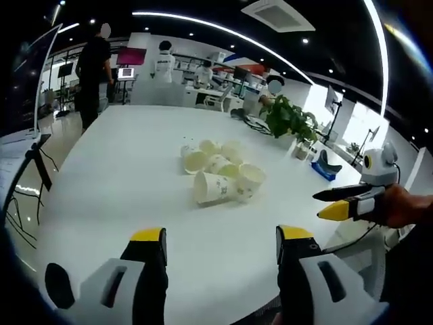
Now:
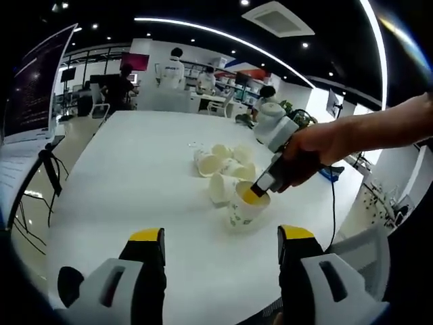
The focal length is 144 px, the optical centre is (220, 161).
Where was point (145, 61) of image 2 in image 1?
[142, 55]
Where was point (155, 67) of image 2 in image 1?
[151, 61]
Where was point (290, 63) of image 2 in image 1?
[290, 59]
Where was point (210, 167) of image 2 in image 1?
[195, 164]
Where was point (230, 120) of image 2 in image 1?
[226, 115]
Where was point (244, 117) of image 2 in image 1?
[240, 111]
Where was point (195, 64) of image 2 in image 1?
[194, 58]
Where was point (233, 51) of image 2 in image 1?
[231, 46]
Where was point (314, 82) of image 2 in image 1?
[314, 79]
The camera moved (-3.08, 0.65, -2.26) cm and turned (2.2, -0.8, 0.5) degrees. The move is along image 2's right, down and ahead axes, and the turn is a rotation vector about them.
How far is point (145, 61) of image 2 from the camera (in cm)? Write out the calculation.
In image 1: (142, 55)
Lens distortion: too large to triangulate
Estimated depth ≈ 202.3 cm
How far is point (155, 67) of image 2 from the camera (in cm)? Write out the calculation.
In image 1: (151, 61)
Lens distortion: too large to triangulate
Estimated depth ≈ 359.3 cm
